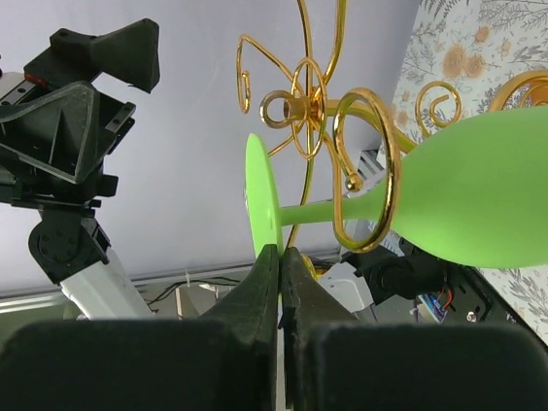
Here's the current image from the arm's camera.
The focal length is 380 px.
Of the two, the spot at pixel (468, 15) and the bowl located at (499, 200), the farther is the spot at pixel (468, 15).
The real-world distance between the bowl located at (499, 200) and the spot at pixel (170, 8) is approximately 55.4 cm.
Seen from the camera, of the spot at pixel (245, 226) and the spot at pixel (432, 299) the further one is the spot at pixel (245, 226).
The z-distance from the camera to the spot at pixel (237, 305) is 8.6 cm.
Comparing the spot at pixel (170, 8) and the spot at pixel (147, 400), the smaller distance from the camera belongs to the spot at pixel (147, 400).
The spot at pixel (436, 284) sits 56.3 cm from the camera.
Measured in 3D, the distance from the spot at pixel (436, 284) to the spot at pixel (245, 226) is 42.5 cm.
